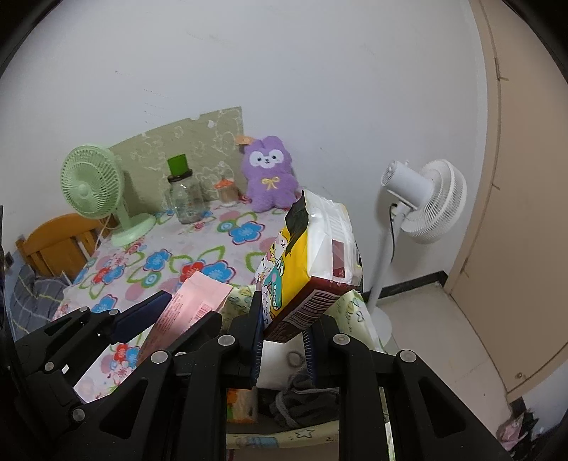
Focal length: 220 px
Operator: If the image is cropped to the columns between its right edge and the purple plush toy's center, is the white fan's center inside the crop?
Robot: Yes
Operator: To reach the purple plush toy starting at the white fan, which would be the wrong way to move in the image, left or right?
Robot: Right
